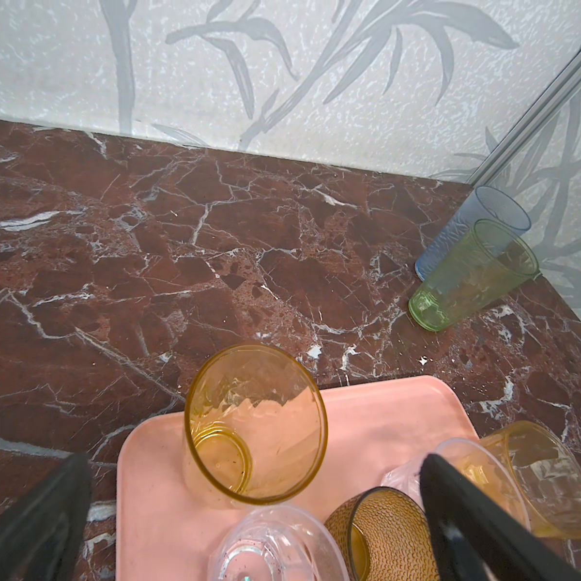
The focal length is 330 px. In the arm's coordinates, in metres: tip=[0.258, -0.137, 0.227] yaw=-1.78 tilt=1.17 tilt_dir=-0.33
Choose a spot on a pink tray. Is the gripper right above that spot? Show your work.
Pink tray: at (391, 420)
Spot straight below the gripper: (177, 539)
Error right in the image ≈ 0.222 m
Error up in the image ≈ 0.104 m
Image right, in the arm's axes = (cos(yaw), sin(yaw)) = (cos(-1.78), sin(-1.78)) = (-0.208, -0.978)
Image up, in the arm's axes = (-sin(yaw), cos(yaw)) = (0.978, -0.208)
Move = error right · image right + error up · image up = 0.222 · (-0.208, -0.978) + 0.104 · (0.978, -0.208) = (0.056, -0.239) m
Target = tip + move = (0.258, -0.137) + (0.056, -0.239) = (0.314, -0.376) m
Distance to move = √(0.056² + (-0.239)²) = 0.245 m
Lined up (within 0.02 m)? 0.245 ≥ 0.02, so no
